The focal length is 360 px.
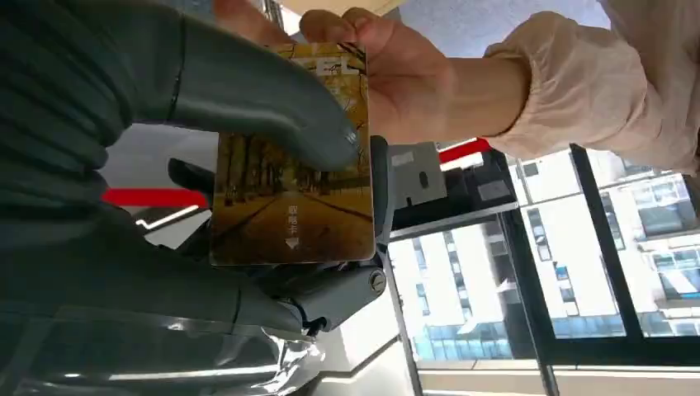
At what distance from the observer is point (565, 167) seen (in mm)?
2672

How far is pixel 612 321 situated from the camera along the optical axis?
2391mm

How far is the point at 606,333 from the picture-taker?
2.396 metres

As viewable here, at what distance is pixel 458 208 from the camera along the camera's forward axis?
0.864m

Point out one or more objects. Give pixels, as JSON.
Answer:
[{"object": "golden-brown rectangular plastic card", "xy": [288, 199]}]

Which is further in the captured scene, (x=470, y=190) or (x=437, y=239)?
(x=437, y=239)

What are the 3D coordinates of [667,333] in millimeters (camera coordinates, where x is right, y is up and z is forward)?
(1967, -829, 2203)

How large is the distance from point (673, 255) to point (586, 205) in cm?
56.7

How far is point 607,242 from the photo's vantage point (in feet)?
8.060

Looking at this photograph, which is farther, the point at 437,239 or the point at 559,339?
the point at 437,239

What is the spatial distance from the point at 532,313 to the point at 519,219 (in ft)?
2.302

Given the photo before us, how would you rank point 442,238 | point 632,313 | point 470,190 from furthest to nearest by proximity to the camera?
point 442,238 → point 632,313 → point 470,190

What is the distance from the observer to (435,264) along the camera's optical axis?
3265 mm

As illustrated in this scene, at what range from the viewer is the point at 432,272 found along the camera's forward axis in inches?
128.96

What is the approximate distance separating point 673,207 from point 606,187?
1.258ft

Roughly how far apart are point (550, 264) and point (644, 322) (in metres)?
0.636

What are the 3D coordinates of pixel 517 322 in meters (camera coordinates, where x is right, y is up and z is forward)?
(1.350, -0.989, 2.889)

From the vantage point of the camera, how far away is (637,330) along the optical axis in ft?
7.619
